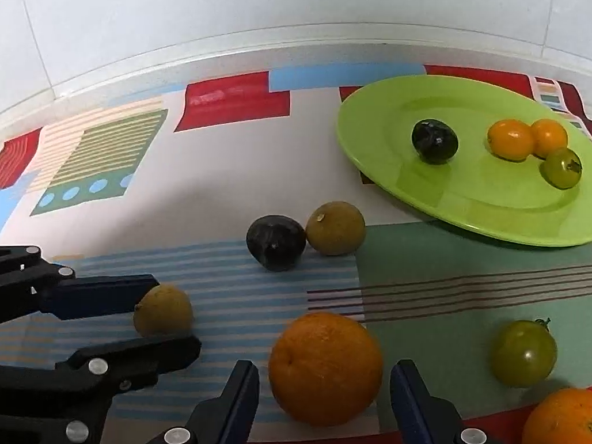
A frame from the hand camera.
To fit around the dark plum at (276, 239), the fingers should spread 1 in.
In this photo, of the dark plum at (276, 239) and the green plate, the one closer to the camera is the dark plum.
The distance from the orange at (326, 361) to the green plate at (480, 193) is 6 in.
